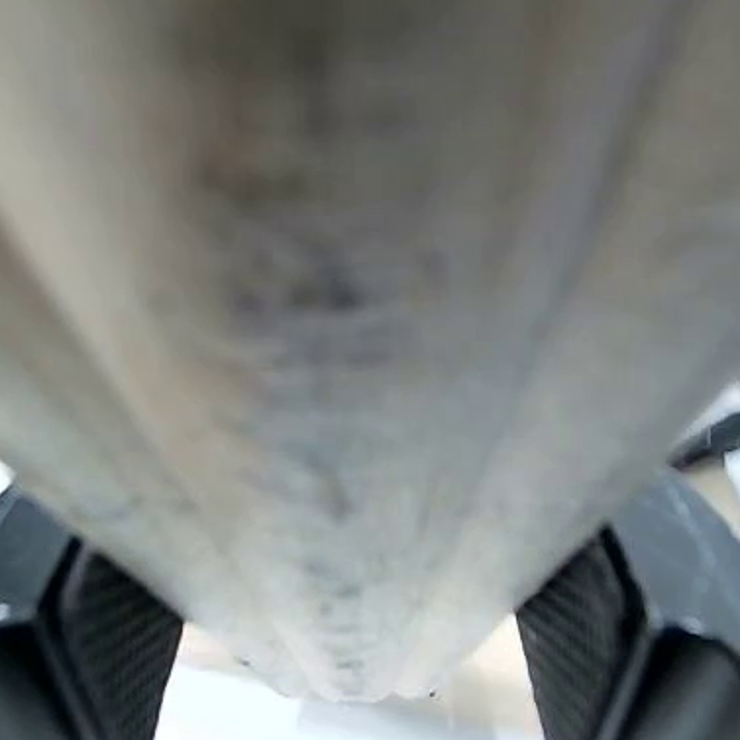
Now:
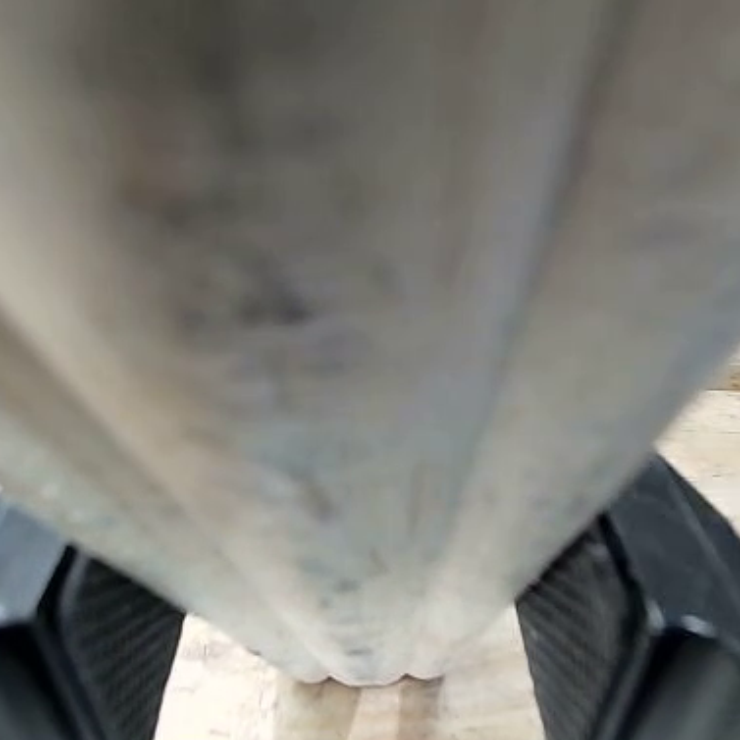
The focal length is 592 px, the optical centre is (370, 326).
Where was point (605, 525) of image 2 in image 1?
on the gripper
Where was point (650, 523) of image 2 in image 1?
on the gripper
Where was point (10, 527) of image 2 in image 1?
on the gripper
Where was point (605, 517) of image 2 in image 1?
on the gripper
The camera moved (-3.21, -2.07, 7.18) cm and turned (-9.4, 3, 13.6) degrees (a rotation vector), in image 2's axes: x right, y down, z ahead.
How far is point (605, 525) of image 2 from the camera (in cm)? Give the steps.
Match in image 1: it moves with the camera, so can't triangulate
Depth ≈ 6.1 cm
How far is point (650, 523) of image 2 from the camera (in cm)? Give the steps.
Match in image 1: it moves with the camera, so can't triangulate
Depth ≈ 6.0 cm
